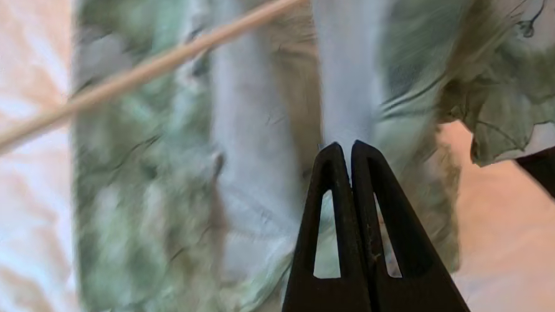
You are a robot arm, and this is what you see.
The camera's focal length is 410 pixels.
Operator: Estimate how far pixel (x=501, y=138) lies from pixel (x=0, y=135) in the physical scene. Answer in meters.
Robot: Around 0.44m.
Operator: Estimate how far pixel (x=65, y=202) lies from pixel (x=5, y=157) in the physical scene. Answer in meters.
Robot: Around 0.08m.
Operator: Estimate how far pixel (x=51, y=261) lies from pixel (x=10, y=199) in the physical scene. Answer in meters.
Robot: Around 0.08m.
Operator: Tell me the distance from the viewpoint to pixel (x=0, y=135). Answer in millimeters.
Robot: Pixel (x=0, y=135) sits about 411mm away.
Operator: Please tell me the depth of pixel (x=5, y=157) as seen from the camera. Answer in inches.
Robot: Its depth is about 16in.
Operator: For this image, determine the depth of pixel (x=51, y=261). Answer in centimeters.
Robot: Depth: 34cm.
